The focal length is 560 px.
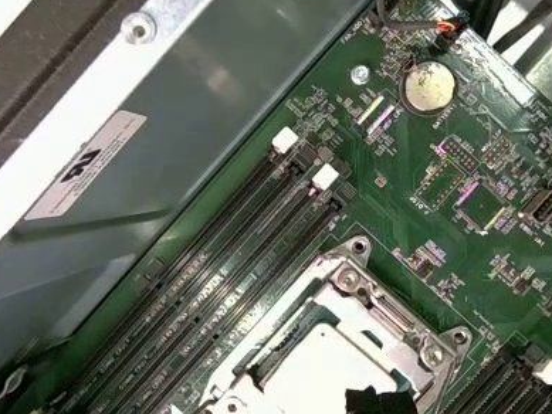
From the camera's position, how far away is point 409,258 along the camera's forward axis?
0.225 meters

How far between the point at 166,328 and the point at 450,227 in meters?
0.123

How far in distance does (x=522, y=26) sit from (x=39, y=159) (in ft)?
0.691

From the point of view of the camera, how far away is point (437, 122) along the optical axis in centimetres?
22.1

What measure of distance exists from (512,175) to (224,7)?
15.0cm

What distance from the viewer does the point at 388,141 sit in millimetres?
224

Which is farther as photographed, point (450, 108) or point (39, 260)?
point (450, 108)

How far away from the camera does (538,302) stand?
220 millimetres

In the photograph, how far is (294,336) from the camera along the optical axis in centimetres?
22.9

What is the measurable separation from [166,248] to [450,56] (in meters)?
0.140

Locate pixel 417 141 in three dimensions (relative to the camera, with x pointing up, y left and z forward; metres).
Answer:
(0.027, -0.058, 0.223)

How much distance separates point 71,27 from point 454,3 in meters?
0.196

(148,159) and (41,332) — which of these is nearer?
(148,159)

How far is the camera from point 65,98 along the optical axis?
0.273 feet

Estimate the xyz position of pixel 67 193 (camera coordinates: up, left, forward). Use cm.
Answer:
(0.3, 4.5, 12.7)

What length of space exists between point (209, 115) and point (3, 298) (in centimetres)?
7.5

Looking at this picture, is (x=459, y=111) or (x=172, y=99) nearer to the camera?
(x=172, y=99)

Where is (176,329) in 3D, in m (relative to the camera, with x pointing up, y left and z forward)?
(-0.050, 0.040, 0.234)

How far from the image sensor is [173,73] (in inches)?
4.84

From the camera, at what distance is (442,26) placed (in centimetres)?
20.0

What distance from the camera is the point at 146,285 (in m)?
0.236
